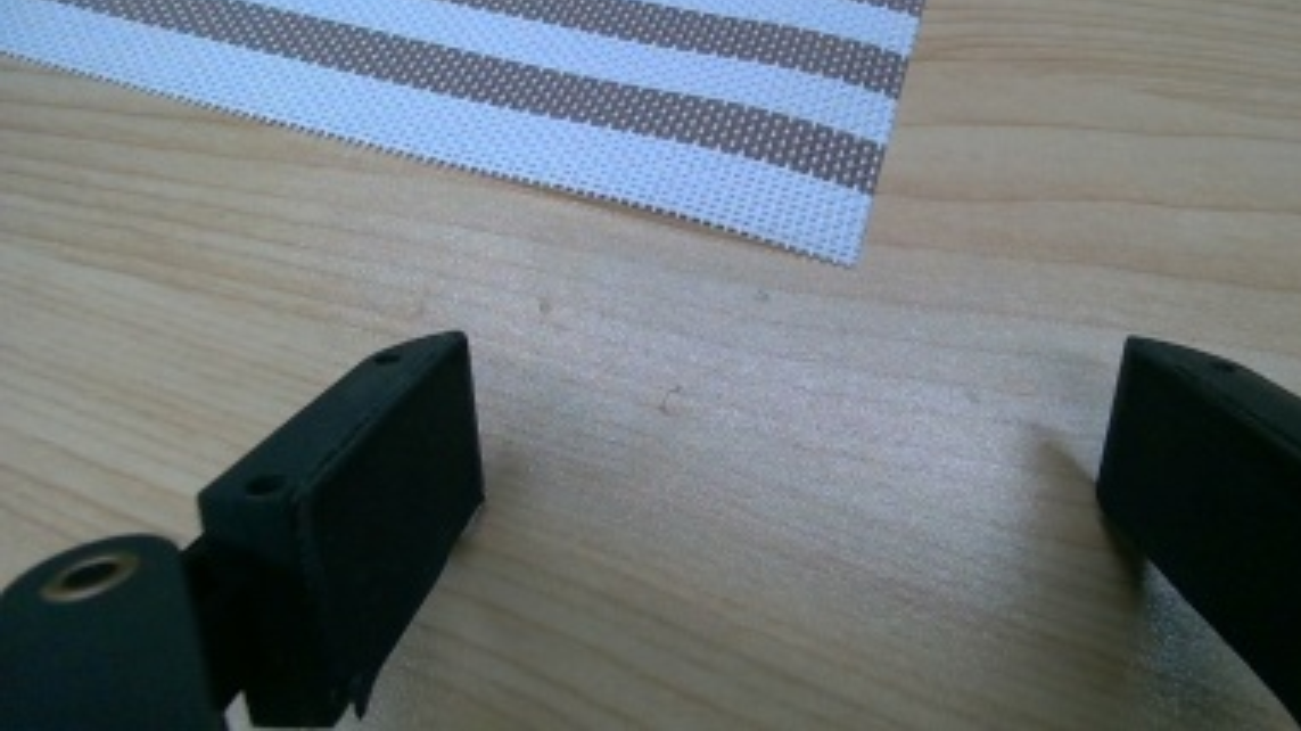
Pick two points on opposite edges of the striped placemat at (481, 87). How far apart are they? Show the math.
Actual size ≈ 14.1 cm
Edges: (138, 87), (899, 87)
Size in pixels = 899 - 138 = 761 px
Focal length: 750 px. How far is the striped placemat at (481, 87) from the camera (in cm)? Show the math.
Distance = focal length × actual size / size in pixels = 750 × 14.1 / 761 = 13.9 cm
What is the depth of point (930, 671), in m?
0.09
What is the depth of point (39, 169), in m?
0.13
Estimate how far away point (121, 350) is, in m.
0.11
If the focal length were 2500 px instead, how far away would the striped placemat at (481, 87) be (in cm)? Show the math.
Distance = focal length × actual size / size in pixels = 2500 × 14.1 / 761 = 46.3 cm
